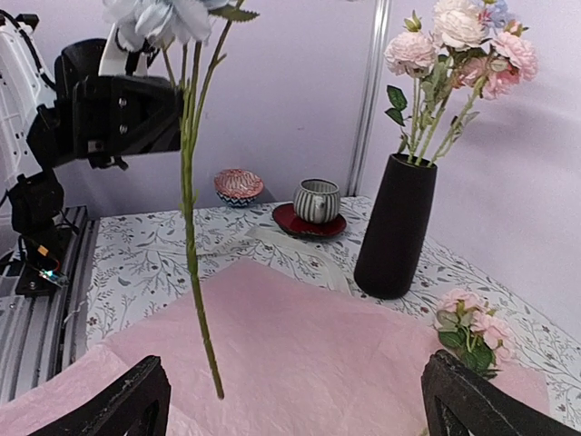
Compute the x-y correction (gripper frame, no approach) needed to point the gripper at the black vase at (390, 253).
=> 5.6 inches to the right / 5.6 inches down
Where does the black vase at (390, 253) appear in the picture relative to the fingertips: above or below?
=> above
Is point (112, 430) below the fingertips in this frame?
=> yes
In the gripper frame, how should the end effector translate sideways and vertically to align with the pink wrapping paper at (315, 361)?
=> 1.1 inches to the right / 8.2 inches down
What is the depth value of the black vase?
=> 16.8 inches
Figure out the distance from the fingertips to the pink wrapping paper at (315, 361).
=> 10.6 inches
